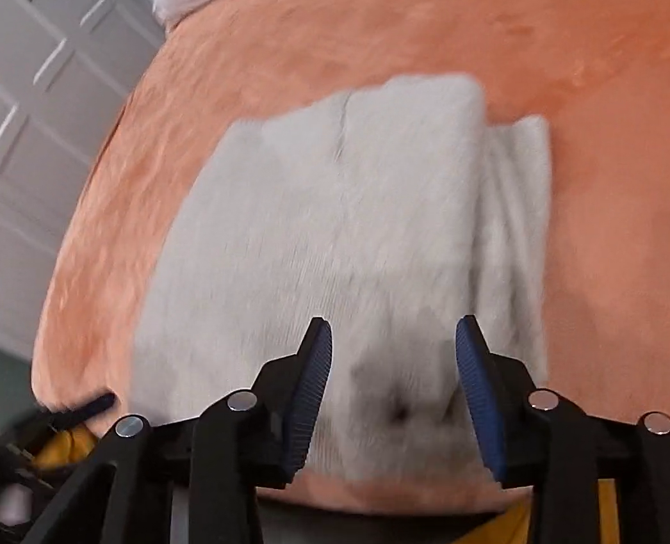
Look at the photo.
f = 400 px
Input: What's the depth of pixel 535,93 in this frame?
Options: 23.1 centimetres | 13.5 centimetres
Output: 23.1 centimetres
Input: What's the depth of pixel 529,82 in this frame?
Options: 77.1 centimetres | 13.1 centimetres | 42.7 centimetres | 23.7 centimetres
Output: 23.7 centimetres
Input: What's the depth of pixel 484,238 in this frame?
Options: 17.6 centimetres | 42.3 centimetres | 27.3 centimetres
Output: 17.6 centimetres
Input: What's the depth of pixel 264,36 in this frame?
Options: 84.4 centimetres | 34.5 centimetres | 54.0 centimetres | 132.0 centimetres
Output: 54.0 centimetres
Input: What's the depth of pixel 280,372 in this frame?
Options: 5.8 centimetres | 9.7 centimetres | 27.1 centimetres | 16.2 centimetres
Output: 9.7 centimetres
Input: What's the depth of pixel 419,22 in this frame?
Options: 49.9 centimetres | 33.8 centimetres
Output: 33.8 centimetres
